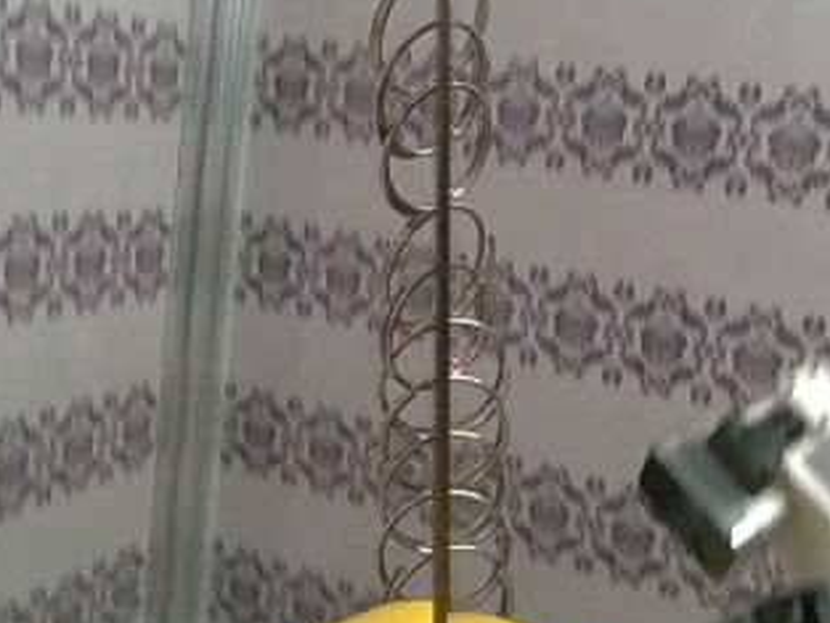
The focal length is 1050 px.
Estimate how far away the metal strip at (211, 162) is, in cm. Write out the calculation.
True size ≈ 4.9 cm
Endpoints: (180, 160), (246, 166)
Size in pixels = sqrt((246 - 180)^2 + (166 - 160)^2) = 66 px
Depth = focal length * true size / size in pixels = 1050 * 4.9 / 66 = 78.0 cm
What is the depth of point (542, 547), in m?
0.728
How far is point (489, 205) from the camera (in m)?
0.718
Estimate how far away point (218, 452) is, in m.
0.839
